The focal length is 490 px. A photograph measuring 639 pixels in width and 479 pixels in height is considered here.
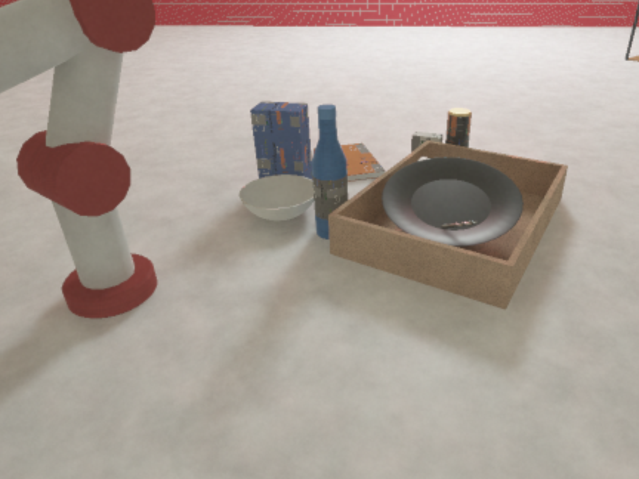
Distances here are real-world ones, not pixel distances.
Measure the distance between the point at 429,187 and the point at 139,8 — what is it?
533mm

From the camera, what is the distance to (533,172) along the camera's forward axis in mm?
958

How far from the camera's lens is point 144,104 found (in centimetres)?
168.7

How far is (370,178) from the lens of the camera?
3.582 ft

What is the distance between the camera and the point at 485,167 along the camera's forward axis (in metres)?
0.89

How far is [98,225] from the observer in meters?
0.69

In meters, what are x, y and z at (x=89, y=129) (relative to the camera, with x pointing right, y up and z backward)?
(-0.284, 0.138, -0.639)

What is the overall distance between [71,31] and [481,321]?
24.46 inches

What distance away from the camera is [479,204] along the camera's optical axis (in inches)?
32.89

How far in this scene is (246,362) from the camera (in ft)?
2.09

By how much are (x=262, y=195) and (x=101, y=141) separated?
0.39 metres

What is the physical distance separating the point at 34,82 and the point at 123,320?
170.0 cm

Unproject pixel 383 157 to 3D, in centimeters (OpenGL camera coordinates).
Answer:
(16.1, 20.3, -119.5)

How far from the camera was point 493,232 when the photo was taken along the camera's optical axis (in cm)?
76.8

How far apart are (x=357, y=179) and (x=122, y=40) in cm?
58.2

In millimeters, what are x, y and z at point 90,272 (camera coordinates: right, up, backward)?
(-314, -45, -719)

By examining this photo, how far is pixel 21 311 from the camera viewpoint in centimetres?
75.9
